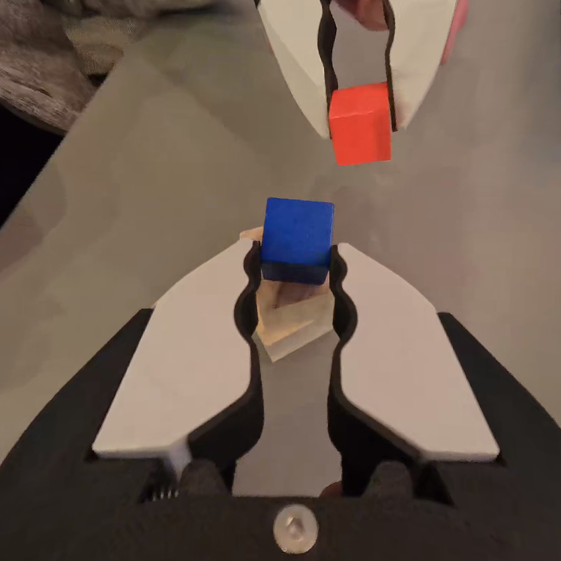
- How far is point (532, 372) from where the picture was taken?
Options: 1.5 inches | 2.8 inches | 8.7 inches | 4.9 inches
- 8.7 inches
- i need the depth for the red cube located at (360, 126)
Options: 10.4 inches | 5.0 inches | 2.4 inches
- 5.0 inches
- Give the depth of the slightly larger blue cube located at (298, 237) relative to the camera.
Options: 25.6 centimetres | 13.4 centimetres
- 13.4 centimetres
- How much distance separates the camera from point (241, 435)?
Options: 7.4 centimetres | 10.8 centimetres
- 7.4 centimetres
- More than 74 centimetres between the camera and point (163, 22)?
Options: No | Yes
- No
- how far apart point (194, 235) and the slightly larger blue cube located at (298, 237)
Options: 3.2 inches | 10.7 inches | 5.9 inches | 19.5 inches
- 5.9 inches
